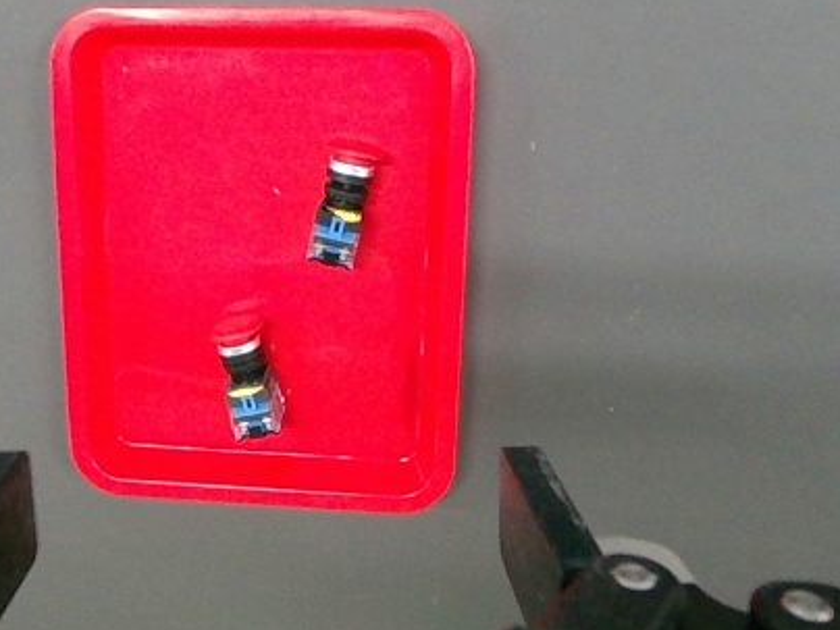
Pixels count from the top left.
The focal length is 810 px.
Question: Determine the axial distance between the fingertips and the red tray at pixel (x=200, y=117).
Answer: approx. 38 cm

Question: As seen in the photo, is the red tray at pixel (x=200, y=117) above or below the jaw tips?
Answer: above

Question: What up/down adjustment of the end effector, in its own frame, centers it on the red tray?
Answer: 8 cm up

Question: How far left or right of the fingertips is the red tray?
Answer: 7 cm to the left

